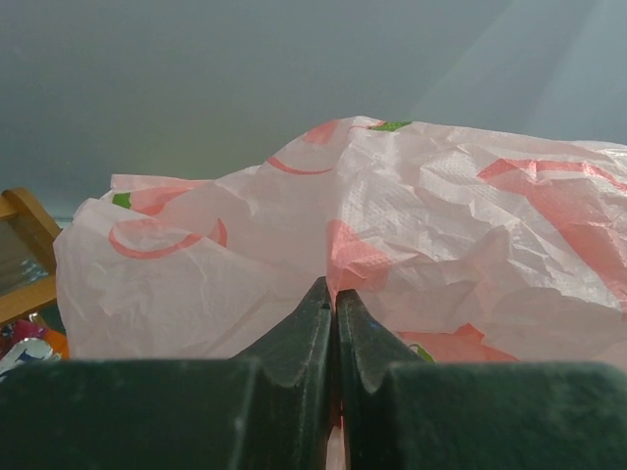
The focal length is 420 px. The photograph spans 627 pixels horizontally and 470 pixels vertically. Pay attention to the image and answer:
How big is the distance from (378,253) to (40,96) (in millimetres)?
576

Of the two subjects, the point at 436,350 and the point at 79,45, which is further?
the point at 79,45

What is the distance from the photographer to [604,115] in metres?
0.555

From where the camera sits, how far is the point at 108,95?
578 millimetres

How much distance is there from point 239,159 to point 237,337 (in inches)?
26.24

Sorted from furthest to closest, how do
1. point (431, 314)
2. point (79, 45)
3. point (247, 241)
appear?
point (79, 45)
point (247, 241)
point (431, 314)

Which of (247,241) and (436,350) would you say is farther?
(247,241)

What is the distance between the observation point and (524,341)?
0.460 feet

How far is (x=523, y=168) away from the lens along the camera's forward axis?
0.471 ft

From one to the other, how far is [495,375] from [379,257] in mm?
96

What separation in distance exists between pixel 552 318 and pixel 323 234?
3.21 inches

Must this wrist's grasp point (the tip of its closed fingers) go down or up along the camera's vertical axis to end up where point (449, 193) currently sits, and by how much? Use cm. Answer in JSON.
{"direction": "up", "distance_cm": 3.3}

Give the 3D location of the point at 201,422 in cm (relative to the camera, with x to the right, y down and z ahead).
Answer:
(-0.8, 1.4, 3.2)

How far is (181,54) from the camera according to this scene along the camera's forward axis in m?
0.567

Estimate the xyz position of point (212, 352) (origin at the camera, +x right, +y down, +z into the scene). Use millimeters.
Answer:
(-36, 42, 151)

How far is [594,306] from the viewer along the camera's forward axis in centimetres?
13.1

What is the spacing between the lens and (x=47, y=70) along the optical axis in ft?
1.701

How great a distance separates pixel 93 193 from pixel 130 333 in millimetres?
639

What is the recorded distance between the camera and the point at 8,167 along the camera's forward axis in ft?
2.008

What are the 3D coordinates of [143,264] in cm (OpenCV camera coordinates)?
(-6.4, 1.1, 16.5)

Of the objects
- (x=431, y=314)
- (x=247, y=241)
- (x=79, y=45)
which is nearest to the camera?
(x=431, y=314)

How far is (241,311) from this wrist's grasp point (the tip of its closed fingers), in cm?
3.4

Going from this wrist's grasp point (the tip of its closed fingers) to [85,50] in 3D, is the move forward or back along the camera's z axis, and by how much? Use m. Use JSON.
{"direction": "forward", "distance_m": 0.367}

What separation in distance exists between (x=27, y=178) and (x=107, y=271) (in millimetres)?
591

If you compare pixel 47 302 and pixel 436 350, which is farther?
pixel 47 302

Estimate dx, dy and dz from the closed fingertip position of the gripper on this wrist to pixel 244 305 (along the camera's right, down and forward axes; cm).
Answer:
(-3.2, 0.6, 0.3)

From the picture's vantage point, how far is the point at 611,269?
13.7 cm
